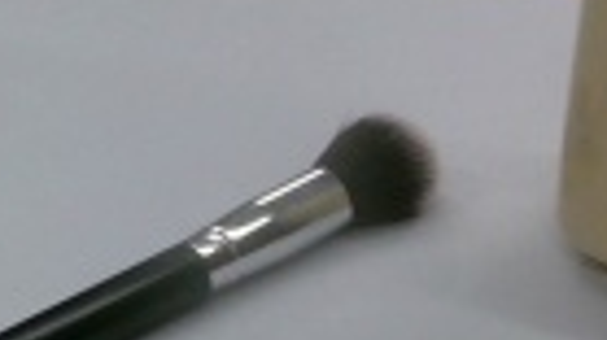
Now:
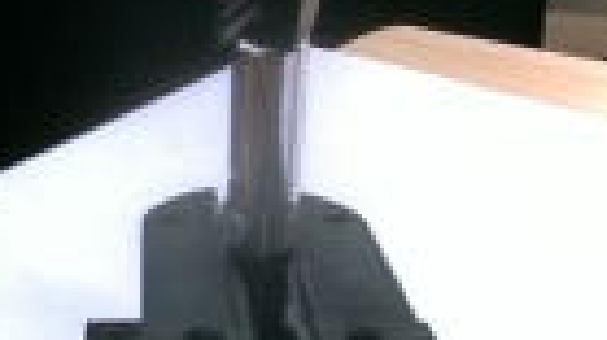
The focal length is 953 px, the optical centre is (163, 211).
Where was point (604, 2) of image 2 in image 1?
out of view
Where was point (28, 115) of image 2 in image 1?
out of view
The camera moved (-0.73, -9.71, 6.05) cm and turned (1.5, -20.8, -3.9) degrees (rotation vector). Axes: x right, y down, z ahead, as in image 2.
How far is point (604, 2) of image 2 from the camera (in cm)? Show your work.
Same point in image 1: out of view, so can't triangulate
Estimated depth ≈ 166.6 cm
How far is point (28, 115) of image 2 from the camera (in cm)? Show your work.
Same point in image 1: out of view, so can't triangulate
Estimated depth ≈ 134.7 cm
